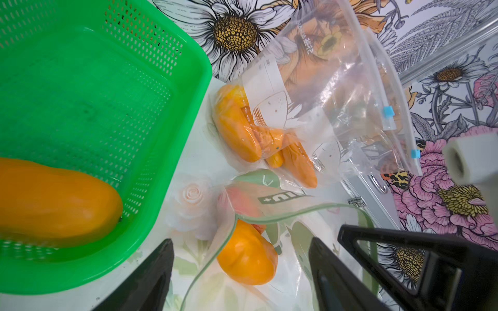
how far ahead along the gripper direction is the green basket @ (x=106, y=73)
26cm.

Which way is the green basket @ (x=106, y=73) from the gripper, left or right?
Left.

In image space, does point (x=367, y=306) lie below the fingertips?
Yes.

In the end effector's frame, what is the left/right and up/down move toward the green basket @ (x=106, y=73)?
Left by 24cm, then up by 6cm.

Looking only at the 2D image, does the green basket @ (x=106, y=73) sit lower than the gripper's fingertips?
No.

